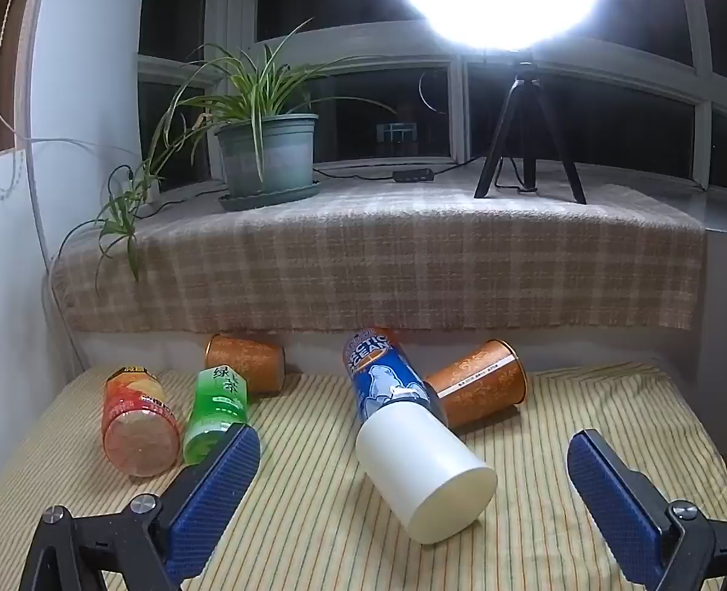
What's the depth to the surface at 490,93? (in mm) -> 884
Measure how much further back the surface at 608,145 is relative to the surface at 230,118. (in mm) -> 441
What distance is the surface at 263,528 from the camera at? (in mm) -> 251
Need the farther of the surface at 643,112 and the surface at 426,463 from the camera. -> surface at 643,112
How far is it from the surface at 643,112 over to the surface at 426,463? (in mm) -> 1185
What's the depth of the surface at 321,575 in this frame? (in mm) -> 209
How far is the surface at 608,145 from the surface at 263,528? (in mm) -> 1194
